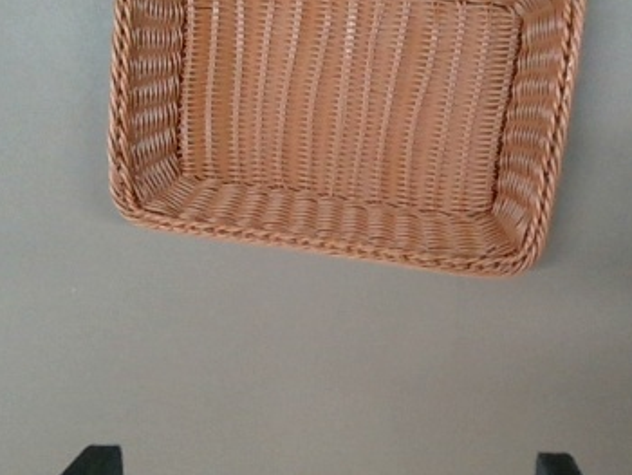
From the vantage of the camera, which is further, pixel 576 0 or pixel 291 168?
pixel 291 168

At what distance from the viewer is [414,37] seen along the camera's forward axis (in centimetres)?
54.9

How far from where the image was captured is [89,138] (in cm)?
60.0

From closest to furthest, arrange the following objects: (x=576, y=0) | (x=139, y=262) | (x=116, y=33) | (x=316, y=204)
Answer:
(x=576, y=0) < (x=116, y=33) < (x=316, y=204) < (x=139, y=262)

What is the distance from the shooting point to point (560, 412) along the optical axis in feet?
1.974

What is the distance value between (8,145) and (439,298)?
15.26 inches

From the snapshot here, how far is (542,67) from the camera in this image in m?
0.508

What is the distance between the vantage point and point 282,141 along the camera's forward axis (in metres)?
0.583

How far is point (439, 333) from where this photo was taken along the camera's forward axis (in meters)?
0.600

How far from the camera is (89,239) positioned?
61.9 cm

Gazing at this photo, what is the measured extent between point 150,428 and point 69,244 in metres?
0.182

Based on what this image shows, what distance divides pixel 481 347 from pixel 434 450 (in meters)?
0.106

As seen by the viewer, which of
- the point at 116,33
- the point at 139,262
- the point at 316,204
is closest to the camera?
the point at 116,33

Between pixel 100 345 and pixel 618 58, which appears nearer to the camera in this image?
pixel 618 58

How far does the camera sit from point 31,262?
2.069ft

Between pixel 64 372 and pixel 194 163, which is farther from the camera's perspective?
pixel 64 372

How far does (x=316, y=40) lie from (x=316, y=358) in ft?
0.886

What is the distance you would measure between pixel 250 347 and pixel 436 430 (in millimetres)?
181

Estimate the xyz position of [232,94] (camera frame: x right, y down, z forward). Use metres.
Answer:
(-0.068, -0.117, 0.580)

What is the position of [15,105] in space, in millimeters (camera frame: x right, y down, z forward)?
(-249, -110, 601)

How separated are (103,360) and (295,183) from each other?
0.779 ft

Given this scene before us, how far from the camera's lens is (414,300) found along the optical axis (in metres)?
0.596

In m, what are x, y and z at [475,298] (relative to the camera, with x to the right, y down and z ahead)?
(0.137, 0.052, 0.589)
